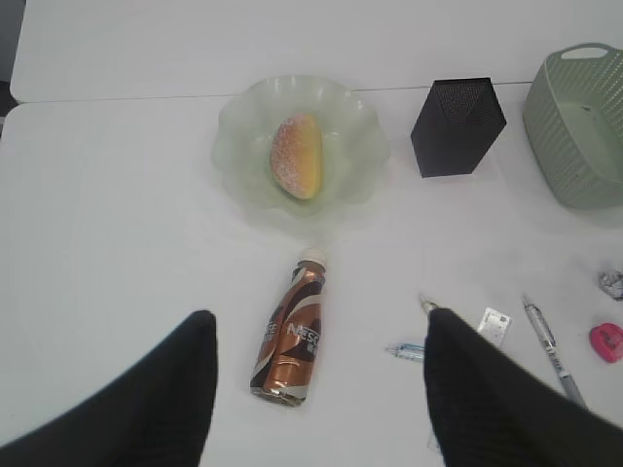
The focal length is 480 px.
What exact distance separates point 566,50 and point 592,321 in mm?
351

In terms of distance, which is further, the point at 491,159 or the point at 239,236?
the point at 491,159

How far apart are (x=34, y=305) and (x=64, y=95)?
11.76 inches

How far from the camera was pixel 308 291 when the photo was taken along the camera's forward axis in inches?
20.13

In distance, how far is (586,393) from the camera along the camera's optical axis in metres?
0.529

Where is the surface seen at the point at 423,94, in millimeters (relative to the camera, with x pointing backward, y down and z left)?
(-711, -181, -165)

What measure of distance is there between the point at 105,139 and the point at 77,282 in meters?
0.199

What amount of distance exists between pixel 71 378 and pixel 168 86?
15.82 inches

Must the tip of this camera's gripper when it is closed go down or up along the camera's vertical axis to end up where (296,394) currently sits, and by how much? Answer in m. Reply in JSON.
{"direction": "down", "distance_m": 0.137}

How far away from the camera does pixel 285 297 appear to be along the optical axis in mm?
516

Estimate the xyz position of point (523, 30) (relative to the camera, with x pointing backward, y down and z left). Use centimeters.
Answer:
(-78.6, -30.4, -34.3)

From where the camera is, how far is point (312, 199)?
1.989 ft

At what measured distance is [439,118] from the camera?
56.7 centimetres

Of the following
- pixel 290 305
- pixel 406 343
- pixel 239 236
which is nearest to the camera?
pixel 290 305

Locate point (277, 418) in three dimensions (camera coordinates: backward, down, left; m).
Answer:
(-0.496, 0.208, 0.035)

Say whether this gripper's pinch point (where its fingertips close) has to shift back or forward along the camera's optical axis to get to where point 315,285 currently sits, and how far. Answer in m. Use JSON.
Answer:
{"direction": "forward", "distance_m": 0.398}

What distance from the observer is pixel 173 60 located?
2.318 ft

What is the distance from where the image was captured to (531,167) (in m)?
0.663

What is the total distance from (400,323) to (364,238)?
0.367 feet

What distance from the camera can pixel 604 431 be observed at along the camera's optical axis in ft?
0.226

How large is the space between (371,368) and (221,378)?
16.2cm

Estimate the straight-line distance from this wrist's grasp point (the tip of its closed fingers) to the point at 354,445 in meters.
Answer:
0.422

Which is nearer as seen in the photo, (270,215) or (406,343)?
(406,343)

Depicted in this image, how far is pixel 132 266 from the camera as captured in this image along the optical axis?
1.836 ft

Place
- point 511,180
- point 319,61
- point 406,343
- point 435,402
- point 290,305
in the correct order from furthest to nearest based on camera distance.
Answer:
point 319,61, point 511,180, point 406,343, point 290,305, point 435,402

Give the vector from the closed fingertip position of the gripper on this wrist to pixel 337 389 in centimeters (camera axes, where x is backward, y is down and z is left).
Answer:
(-39.2, 15.2, -2.4)

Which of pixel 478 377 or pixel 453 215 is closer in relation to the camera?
pixel 478 377
